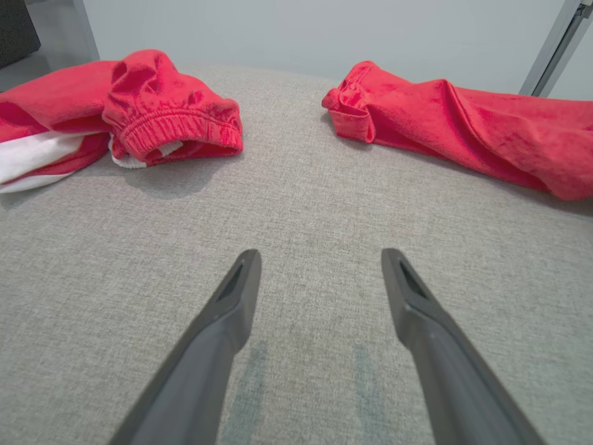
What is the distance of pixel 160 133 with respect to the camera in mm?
177

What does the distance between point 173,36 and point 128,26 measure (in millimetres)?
107

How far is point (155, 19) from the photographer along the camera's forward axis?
2.266 ft

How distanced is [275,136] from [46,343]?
0.200 m

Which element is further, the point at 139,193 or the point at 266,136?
the point at 266,136

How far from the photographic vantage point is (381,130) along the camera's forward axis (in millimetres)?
249

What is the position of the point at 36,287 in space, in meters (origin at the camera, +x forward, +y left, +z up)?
(0.163, 0.133, -0.033)

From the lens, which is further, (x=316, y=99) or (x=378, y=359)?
(x=316, y=99)

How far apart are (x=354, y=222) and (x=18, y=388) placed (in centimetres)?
18.1

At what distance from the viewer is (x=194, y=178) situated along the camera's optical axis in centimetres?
21.9

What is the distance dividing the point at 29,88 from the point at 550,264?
1.166 feet

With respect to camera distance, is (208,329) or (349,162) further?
(349,162)

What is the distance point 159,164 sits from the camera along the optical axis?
9.08 inches

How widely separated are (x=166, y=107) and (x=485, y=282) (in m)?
0.205

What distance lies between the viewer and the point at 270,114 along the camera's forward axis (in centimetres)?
29.5

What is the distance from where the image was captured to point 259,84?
364 mm

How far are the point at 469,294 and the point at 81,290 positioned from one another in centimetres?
20.3

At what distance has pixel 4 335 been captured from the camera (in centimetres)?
14.6

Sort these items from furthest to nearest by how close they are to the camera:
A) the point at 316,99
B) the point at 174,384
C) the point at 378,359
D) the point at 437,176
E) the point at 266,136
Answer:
the point at 316,99 > the point at 266,136 > the point at 437,176 > the point at 378,359 > the point at 174,384

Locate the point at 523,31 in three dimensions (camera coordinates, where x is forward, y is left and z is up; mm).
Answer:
(539, -437, 372)

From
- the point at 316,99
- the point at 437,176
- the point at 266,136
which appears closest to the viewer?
the point at 437,176

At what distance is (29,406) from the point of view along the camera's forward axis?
0.126m

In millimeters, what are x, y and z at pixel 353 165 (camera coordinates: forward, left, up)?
(233, -45, 44)
